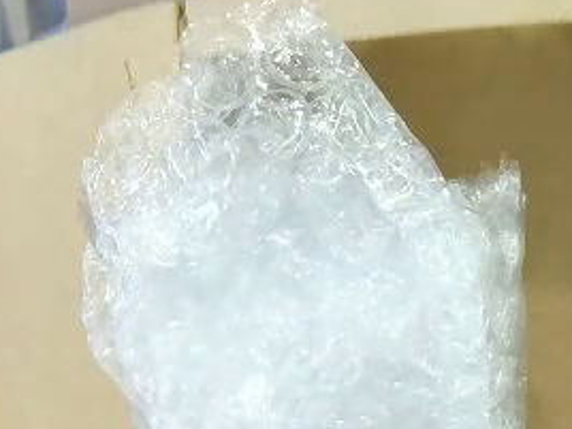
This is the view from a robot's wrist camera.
camera depth of the spot at pixel [432, 353]: 0.098m
the spot at pixel [148, 242] depth value: 0.097m
depth separation the spot at pixel [408, 261] to the spot at pixel [359, 9]: 0.054m
estimated depth of the spot at pixel [568, 329]: 0.232m
depth reading for the spot at pixel [269, 99]: 0.092m
